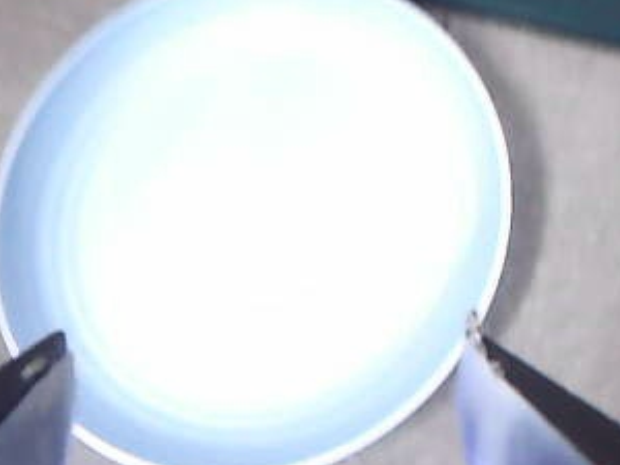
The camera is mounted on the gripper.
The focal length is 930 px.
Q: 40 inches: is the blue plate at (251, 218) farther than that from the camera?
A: no
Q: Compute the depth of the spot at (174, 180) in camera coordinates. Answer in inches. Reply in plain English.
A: The spot at (174, 180) has a depth from the camera of 15 inches.
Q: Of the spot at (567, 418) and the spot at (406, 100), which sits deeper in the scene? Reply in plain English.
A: Of the spot at (567, 418) and the spot at (406, 100), the one farther from the camera is the spot at (406, 100).
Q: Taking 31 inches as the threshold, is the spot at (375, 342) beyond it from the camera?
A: no
